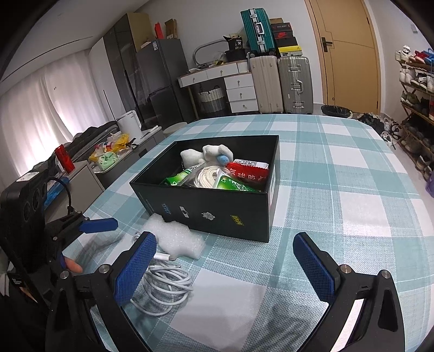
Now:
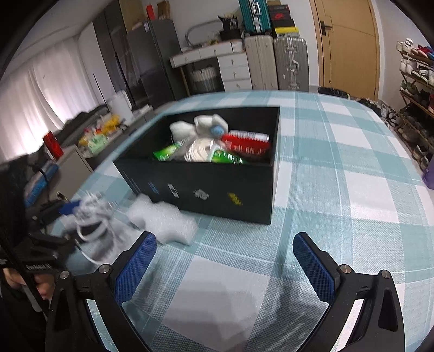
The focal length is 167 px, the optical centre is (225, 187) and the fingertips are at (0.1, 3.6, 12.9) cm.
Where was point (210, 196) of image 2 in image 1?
[216, 217]
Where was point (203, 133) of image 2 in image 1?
[211, 160]
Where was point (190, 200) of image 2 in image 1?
[199, 221]
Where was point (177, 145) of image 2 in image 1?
[187, 171]
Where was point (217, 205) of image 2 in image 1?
[222, 226]
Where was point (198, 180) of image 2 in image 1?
[206, 204]
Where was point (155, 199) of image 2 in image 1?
[168, 219]
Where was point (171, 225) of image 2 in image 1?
[182, 242]
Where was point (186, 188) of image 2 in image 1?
[195, 210]
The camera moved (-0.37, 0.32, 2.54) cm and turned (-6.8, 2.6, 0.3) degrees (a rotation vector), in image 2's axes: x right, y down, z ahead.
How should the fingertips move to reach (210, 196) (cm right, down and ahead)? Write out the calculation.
Same point in image 1: (216, 217)
Lens distortion: small
With the camera's turn undone = (216, 217) rotated by (6.8, -2.6, -0.3) degrees = (209, 197)
Parallax in x = 209 - 210 = -1 px, too small to triangulate
Depth ≈ 14.9 cm
Right of the camera = (x - centre x) * depth / focal length = (210 - 225) * 14.9 / 167 = -1.3 cm
Down from the camera = (y - centre y) * depth / focal length = (196 - 187) * 14.9 / 167 = 0.8 cm
From the fingertips = (right, down, depth) - fingertips = (-1.3, 0.8, 14.9) - (0.1, 3.6, 12.9) = (-1.4, -2.8, 2.0) cm
Is that point where the fingertips would close? no
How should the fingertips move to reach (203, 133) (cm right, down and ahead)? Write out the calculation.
Same point in image 1: (211, 160)
Lens distortion: small
With the camera's turn undone = (211, 160) rotated by (6.8, -2.6, -0.3) degrees = (203, 139)
Parallax in y = 139 - 133 = 6 px, too small to triangulate
Depth ≈ 20.4 cm
Right of the camera ≈ -2.7 cm
Down from the camera ≈ -7.0 cm
From the fingertips = (right, down, depth) - fingertips = (-2.7, -7.0, 20.4) - (0.1, 3.6, 12.9) = (-2.8, -10.6, 7.5) cm
Is that point where the fingertips would close? no
